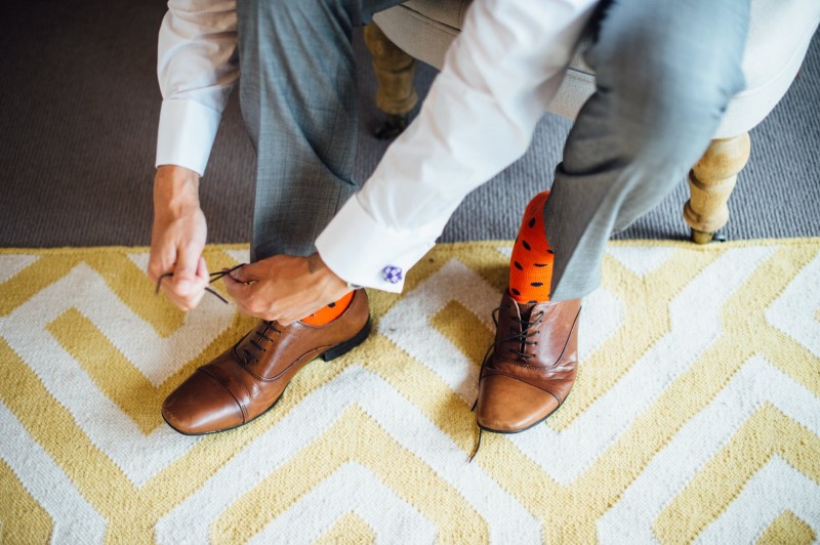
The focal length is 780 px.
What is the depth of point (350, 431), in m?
0.915
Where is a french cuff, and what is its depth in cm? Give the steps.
Location: (370, 249)
Opposite edges: (319, 236), (417, 260)
Apparent span = √((417 − 319)² + (260 − 236)²) = 101 px
True span ≈ 9.9 cm
Depth = focal length × true span / apparent span = 780 × 9.9 / 101 = 76.5 cm
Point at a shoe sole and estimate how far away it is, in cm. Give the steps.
Location: (324, 355)
Opposite edges: (180, 433), (371, 327)
Apparent span = √((371 − 180)² + (433 − 327)²) = 218 px
True span ≈ 27.1 cm
Depth = focal length × true span / apparent span = 780 × 27.1 / 218 = 97.0 cm
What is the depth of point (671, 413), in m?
0.916
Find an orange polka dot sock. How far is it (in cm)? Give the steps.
Location: (531, 256)
Opposite edges: (528, 302), (536, 195)
Apparent span = √((536 − 528)² + (302 − 195)²) = 107 px
True span ≈ 12.5 cm
Depth = focal length × true span / apparent span = 780 × 12.5 / 107 = 91.1 cm
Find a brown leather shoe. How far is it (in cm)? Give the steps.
Location: (260, 370)
Opposite edges: (166, 421), (369, 310)
Apparent span = √((369 − 166)² + (421 − 310)²) = 231 px
True span ≈ 27.0 cm
Depth = focal length × true span / apparent span = 780 × 27.0 / 231 = 91.2 cm
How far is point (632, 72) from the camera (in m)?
0.673
